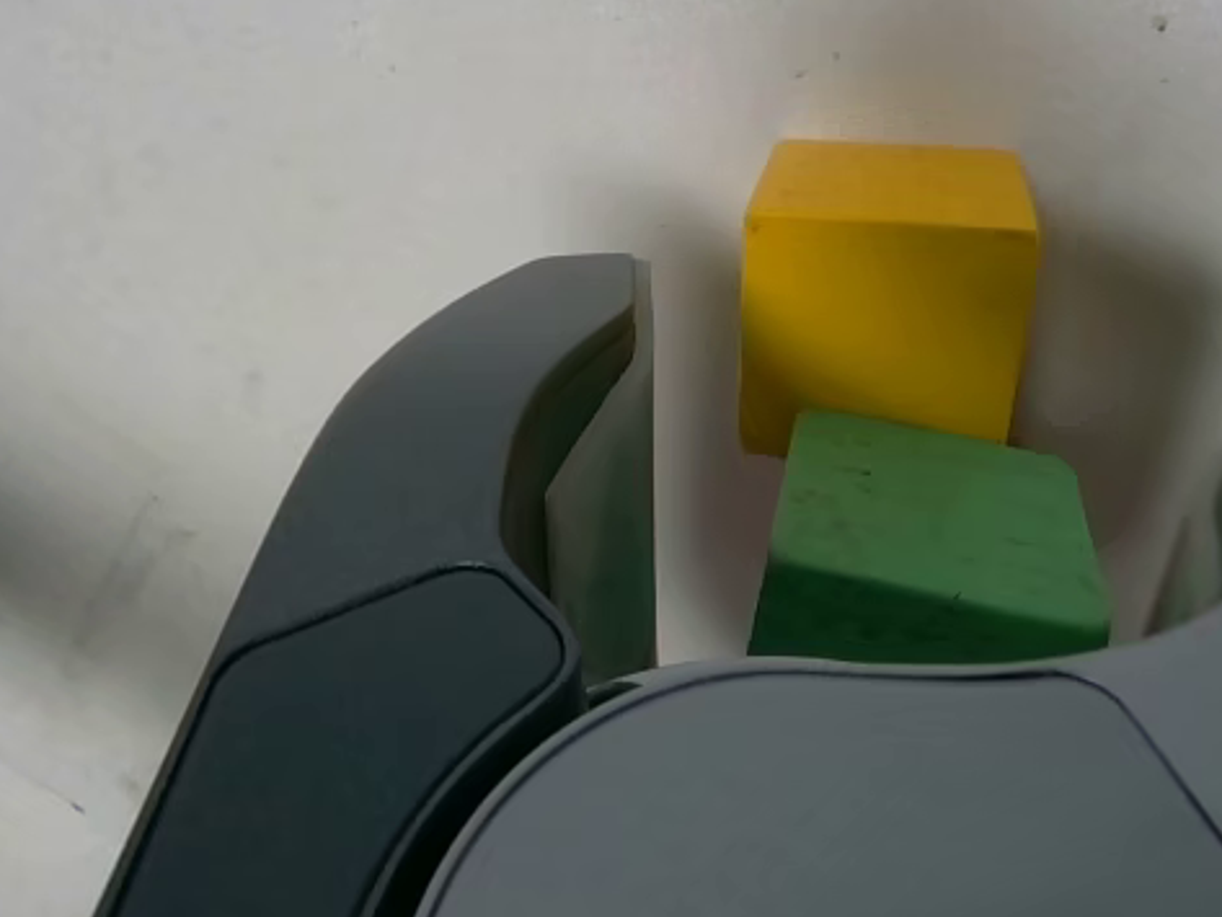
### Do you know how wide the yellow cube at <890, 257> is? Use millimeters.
The yellow cube at <890, 257>: about 39 millimeters.

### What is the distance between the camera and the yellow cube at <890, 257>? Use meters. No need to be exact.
The yellow cube at <890, 257> sits about 0.14 meters away.

